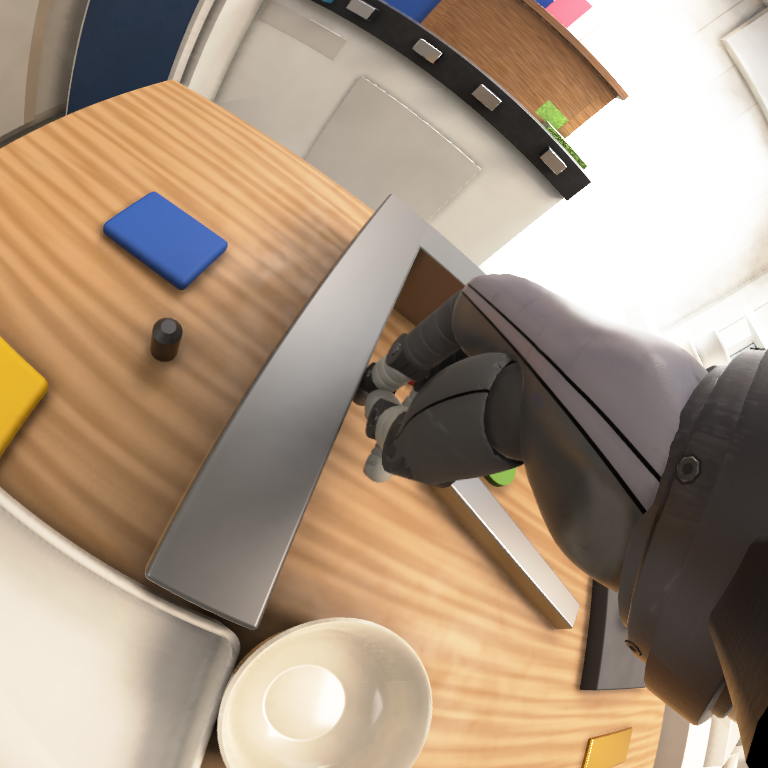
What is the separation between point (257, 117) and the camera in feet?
3.314

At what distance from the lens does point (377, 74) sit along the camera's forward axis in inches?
33.05

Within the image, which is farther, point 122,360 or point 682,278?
point 682,278

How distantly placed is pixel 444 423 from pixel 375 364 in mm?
92

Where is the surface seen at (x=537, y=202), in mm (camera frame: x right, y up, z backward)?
(473, 559, -1010)

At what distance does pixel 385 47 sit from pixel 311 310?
3.590 ft

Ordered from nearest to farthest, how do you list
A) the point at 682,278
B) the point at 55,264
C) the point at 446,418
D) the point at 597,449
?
1. the point at 597,449
2. the point at 446,418
3. the point at 55,264
4. the point at 682,278

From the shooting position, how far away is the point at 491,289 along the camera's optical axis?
103 millimetres

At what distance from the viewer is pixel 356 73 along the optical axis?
84.8cm

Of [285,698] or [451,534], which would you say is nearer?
[285,698]

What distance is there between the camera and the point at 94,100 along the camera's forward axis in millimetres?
777

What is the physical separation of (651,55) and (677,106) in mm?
302

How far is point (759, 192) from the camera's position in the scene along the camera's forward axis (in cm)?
121.0

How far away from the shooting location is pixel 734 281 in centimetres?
166.6

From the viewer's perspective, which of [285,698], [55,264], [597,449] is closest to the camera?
[597,449]

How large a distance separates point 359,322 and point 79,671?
8.26 inches

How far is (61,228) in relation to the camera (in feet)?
0.517

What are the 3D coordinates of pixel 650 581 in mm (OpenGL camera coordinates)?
(34, -25, -36)

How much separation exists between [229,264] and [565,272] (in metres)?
2.365

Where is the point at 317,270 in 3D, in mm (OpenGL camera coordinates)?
(-49, 84, -268)

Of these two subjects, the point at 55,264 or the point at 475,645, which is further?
the point at 475,645

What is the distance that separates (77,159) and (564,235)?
7.610 ft

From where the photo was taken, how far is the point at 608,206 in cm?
172.7
